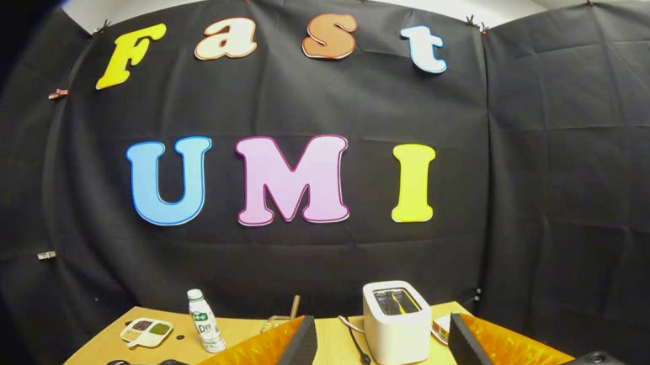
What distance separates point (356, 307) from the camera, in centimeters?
About 92.3 cm from the camera.
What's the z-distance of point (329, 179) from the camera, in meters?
Its depth is about 0.943 m.
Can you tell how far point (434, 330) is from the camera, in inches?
22.5 in from the camera.
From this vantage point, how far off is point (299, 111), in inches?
Roughly 36.8 in from the viewpoint.
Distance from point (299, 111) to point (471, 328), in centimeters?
My estimate is 92.9 cm.
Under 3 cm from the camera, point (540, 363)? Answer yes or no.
no
